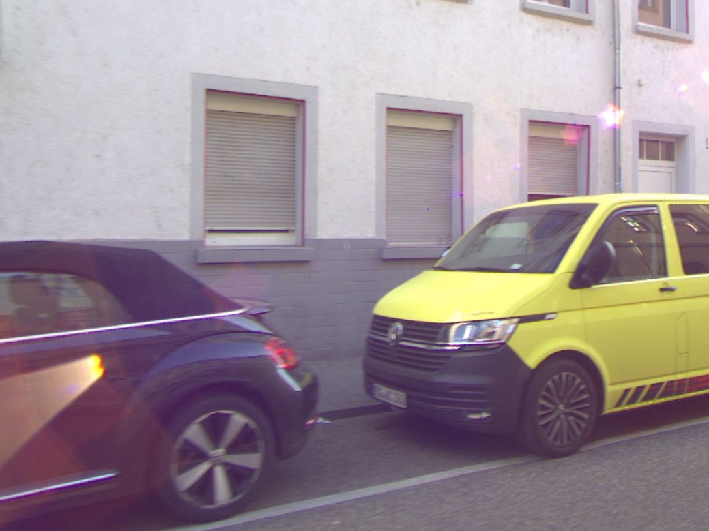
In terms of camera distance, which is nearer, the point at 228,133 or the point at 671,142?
the point at 228,133

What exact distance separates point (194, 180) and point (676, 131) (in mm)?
7627

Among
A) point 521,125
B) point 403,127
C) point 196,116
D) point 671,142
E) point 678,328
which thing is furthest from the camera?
point 671,142

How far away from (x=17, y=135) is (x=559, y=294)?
5010mm

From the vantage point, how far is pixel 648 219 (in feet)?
17.6

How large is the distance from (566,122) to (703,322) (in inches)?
181

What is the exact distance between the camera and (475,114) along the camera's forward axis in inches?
339

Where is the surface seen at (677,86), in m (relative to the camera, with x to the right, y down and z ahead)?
(5.17, -2.73, 10.25)

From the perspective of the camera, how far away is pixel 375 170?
8005 mm

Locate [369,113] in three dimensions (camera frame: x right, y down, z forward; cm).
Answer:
(19, -175, 791)

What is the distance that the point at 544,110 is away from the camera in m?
9.05

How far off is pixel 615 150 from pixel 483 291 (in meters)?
5.96

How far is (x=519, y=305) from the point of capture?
4626 mm

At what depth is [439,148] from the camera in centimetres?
860

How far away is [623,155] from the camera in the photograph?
981 cm

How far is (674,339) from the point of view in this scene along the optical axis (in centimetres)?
527

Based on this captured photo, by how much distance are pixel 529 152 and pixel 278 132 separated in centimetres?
372

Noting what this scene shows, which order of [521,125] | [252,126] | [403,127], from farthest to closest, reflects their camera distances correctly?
1. [521,125]
2. [403,127]
3. [252,126]

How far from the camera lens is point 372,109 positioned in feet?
26.1

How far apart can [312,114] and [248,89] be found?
78 cm

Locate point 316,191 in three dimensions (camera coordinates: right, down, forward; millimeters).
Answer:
(-427, -820, 7678)

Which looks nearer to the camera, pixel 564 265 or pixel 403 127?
pixel 564 265

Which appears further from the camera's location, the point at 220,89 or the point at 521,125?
the point at 521,125
